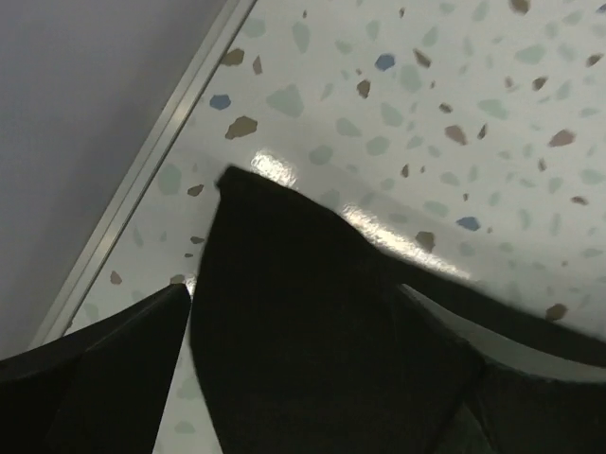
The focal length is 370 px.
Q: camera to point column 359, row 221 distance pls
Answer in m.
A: 0.30
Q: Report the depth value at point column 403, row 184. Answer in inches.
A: 12
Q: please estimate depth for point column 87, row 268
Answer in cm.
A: 29
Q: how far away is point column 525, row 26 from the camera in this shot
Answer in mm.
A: 291
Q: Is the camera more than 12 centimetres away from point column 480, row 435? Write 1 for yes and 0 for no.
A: 0
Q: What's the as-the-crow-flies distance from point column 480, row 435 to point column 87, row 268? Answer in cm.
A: 30
